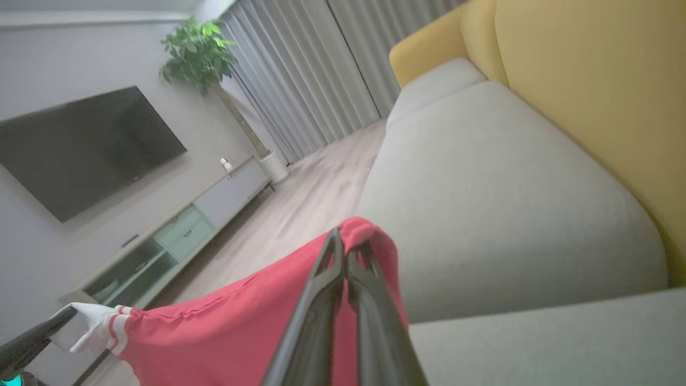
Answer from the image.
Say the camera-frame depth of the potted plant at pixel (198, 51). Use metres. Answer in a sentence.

The potted plant at pixel (198, 51) lies at roughly 2.75 m from the camera.

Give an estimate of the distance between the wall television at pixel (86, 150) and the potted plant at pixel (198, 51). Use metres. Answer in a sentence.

A straight line from the wall television at pixel (86, 150) to the potted plant at pixel (198, 51) would be 1.57 m long.

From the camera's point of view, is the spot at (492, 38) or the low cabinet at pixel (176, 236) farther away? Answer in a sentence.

Depth comparison of the low cabinet at pixel (176, 236) and the spot at (492, 38): the farther is the low cabinet at pixel (176, 236).

